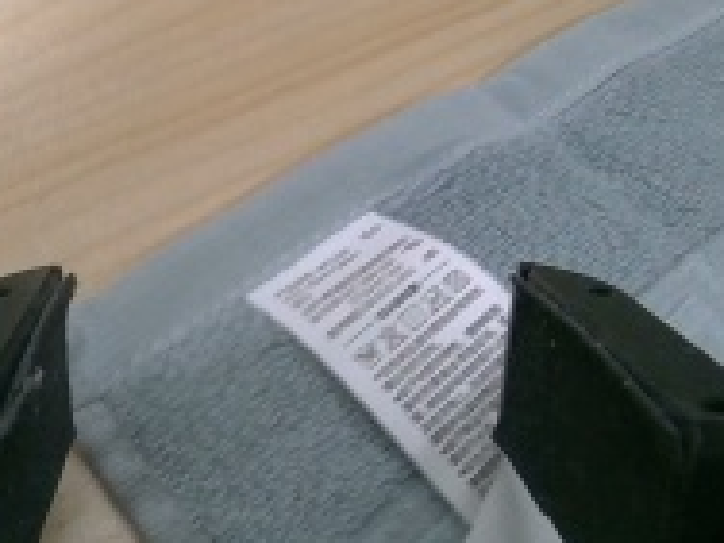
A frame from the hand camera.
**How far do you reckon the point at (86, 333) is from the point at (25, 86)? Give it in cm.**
5.6 cm

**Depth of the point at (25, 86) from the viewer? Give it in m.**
0.157 m

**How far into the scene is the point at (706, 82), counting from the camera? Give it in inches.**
8.7 in

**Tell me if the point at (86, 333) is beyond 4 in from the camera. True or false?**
true

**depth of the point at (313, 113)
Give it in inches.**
7.0 in

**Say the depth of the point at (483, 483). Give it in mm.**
129 mm

